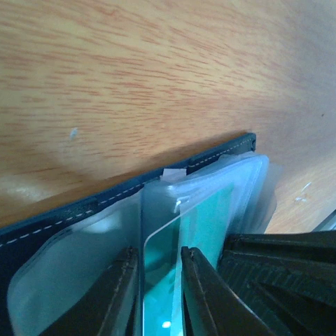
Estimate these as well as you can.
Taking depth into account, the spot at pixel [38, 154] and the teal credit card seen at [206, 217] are 0.068 metres apart.
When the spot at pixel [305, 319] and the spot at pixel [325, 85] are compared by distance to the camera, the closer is the spot at pixel [305, 319].
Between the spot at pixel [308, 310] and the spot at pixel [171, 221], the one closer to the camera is the spot at pixel [171, 221].
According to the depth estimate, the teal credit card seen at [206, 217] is 0.110 metres from the camera.
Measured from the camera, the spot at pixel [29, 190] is 0.069 metres away.
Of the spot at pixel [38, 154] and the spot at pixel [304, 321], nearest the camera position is the spot at pixel [38, 154].
